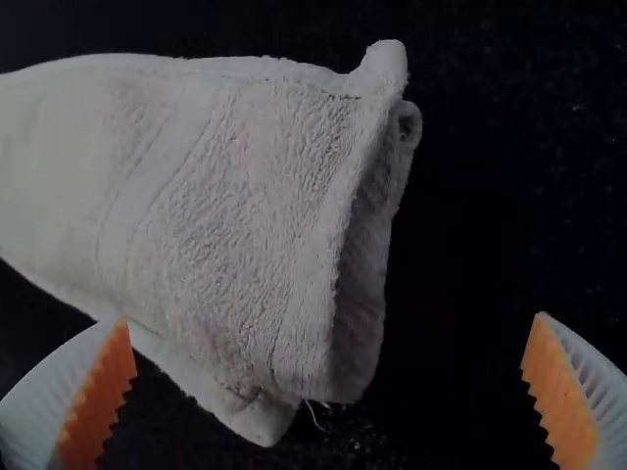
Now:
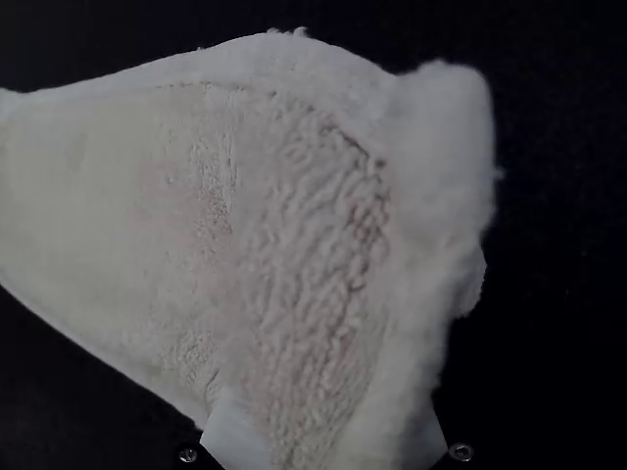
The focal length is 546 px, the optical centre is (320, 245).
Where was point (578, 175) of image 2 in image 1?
[483, 31]
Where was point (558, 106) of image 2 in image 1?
out of view
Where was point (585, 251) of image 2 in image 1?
[497, 99]
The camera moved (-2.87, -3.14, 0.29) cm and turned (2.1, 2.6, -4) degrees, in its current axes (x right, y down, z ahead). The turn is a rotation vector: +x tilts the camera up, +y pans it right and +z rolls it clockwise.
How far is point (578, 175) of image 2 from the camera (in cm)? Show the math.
In image 1: (483, 31)
Lens distortion: too large to triangulate
Estimated depth ≈ 13.2 cm
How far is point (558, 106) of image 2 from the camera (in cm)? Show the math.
In image 1: out of view, so can't triangulate
Estimated depth ≈ 13.8 cm
